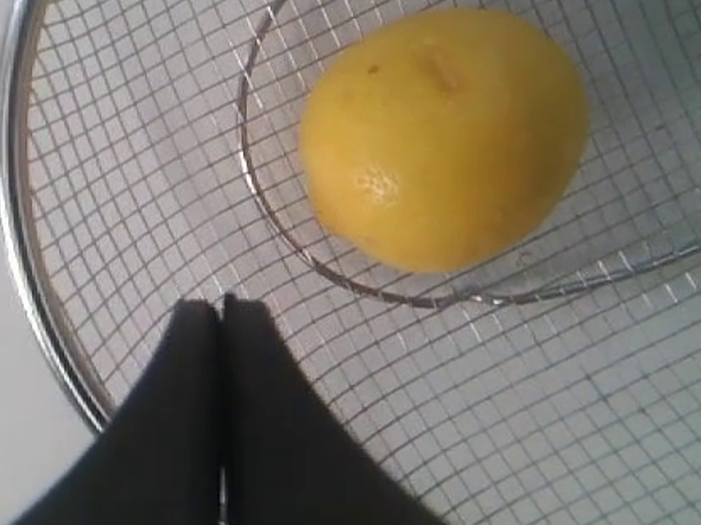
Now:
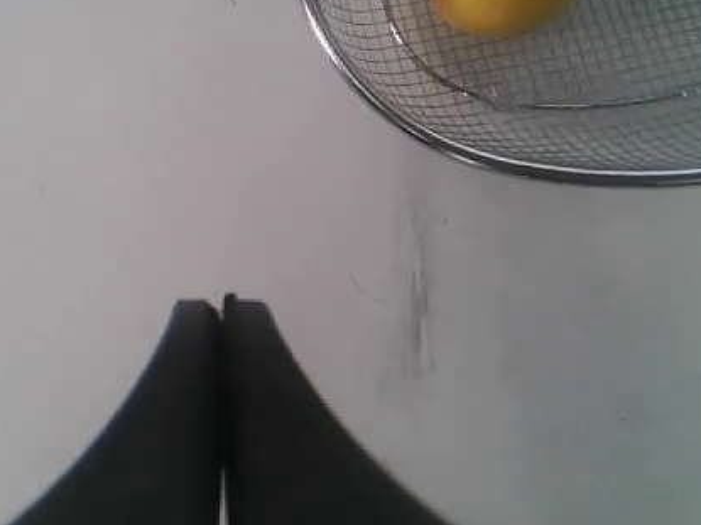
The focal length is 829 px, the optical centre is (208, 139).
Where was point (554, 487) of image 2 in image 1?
out of view
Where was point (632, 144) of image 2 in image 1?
[689, 310]
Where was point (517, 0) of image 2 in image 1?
[477, 250]
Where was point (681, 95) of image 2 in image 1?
out of view
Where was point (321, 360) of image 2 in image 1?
out of view
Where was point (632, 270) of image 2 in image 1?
[695, 483]
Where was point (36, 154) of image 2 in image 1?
out of view
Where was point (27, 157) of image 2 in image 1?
out of view
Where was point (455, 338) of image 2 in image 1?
out of view
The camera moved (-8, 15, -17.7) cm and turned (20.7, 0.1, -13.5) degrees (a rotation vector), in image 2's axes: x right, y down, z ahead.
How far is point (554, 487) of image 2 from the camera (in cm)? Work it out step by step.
In image 1: out of view, so can't triangulate
Depth ≈ 33.9 cm
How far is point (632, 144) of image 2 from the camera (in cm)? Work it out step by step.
In image 1: (689, 310)
Lens distortion: small
Without the rotation = (689, 310) rotated by (-20.7, -0.1, 13.5) degrees = (675, 800)
Parallax in y = 800 - 144 = 656 px
Pixels from centre = 800 - 139 = 661 px
Depth = (focal length · move down - pixels from centre · move ahead) / parallax = (829 · 15 - 661 · (-17.7)) / 656 = (12435 - (-11699.7)) / 656 = 24134.7 / 656 = 36.8 cm
